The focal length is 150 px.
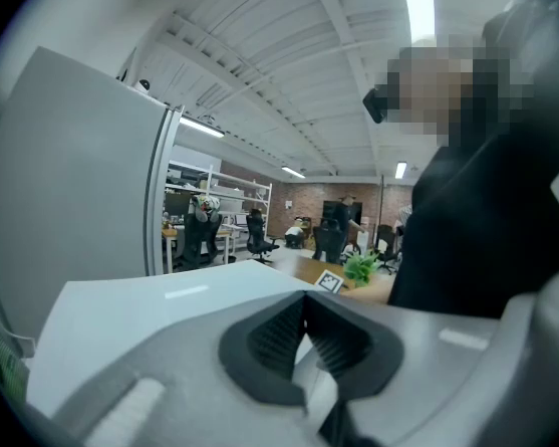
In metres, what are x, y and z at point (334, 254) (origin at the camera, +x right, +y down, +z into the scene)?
(0.830, 0.481, 2.171)

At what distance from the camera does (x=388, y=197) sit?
357.6cm

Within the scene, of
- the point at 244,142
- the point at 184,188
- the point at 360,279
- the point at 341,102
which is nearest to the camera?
the point at 360,279

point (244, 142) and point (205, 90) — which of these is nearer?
point (205, 90)

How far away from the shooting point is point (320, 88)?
1591 mm

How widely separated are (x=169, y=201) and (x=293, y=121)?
8.504 ft

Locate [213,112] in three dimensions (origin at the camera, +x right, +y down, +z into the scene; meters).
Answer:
(-1.326, -2.106, 2.387)

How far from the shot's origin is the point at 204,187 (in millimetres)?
2902

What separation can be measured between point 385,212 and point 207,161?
17.535ft

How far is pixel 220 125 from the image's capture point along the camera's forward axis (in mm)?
2875

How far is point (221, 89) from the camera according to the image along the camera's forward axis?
1.79m

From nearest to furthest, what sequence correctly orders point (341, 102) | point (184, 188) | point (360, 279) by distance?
point (360, 279)
point (341, 102)
point (184, 188)

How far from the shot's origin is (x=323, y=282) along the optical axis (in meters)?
0.40

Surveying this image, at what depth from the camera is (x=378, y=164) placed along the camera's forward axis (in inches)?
130.04

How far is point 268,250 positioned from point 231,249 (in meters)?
0.96

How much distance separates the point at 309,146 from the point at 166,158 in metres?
3.37

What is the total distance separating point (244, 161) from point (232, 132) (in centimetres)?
109.9

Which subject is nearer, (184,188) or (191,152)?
(184,188)

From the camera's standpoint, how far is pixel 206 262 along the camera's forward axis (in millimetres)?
1857

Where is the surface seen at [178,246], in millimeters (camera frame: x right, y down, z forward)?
(-1243, 291, 1695)

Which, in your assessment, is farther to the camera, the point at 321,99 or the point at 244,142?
the point at 244,142

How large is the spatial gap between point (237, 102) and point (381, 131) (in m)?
2.64

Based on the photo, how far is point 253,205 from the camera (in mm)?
4329
